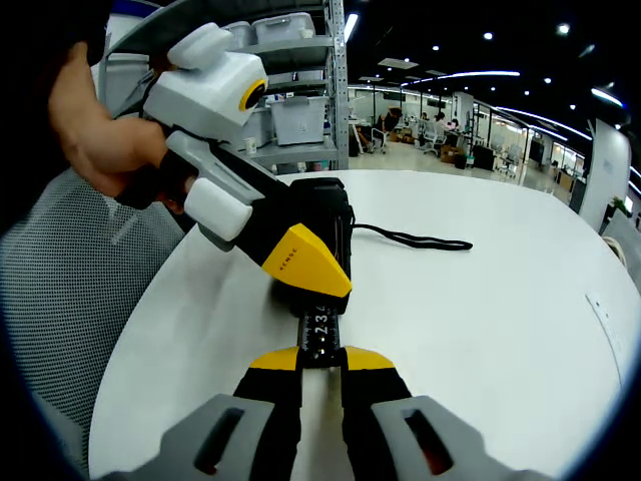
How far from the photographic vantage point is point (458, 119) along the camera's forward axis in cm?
405.9

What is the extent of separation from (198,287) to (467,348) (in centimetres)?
23.7

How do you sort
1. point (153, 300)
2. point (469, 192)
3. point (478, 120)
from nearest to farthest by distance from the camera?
1. point (153, 300)
2. point (469, 192)
3. point (478, 120)

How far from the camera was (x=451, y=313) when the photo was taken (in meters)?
0.141

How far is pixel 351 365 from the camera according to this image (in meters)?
0.081

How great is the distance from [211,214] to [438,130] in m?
5.407

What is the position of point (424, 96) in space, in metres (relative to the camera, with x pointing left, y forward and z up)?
(-2.887, 4.451, 4.370)

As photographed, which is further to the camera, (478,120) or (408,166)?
(478,120)

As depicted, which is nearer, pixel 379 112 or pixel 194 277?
pixel 194 277

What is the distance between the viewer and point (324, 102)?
88.7 centimetres

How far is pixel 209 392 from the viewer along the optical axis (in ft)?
0.323

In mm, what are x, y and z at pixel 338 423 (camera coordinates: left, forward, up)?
(-8, 87, -97)

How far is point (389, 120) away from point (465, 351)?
5728 mm

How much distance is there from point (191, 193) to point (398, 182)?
0.380m

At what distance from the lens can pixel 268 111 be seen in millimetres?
1005

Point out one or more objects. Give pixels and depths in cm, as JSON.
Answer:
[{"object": "blade", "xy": [321, 332], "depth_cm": 12.2}, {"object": "case", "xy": [318, 225], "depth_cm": 13.6}]

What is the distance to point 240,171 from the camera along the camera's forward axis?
12.7 centimetres

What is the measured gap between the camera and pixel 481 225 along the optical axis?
24.7cm
